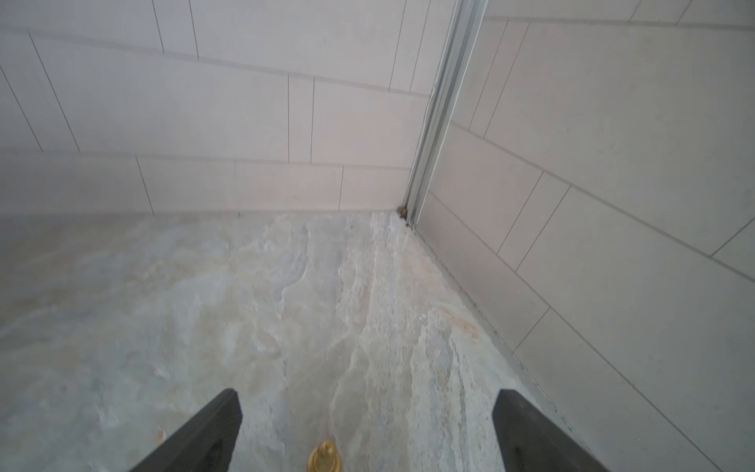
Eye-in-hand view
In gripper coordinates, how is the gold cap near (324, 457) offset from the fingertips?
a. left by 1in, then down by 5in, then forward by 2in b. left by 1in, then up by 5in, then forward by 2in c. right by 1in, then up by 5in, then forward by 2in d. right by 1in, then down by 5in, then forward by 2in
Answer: a.
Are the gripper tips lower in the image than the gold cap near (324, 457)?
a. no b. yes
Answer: a.
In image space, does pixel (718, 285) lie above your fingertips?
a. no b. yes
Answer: b.
